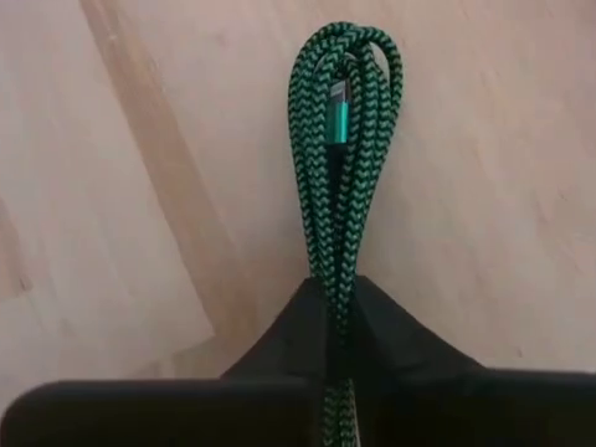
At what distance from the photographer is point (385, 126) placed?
96 millimetres

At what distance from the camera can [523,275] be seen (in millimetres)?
104

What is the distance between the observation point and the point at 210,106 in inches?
4.36

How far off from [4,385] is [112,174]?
6.7cm

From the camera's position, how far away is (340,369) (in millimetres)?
92

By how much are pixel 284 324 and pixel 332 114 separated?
5.1cm

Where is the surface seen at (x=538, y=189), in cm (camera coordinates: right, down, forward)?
(6.2, -0.9, 10.5)

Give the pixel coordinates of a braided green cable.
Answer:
(343, 148)

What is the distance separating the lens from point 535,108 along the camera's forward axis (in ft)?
0.346

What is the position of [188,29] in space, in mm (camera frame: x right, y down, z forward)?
(-31, -55, 112)

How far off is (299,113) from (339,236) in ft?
0.101

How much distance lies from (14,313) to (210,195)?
0.214 feet

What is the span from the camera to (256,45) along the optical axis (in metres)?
0.111

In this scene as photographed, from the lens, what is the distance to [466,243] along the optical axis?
105mm

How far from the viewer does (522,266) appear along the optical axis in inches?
4.09
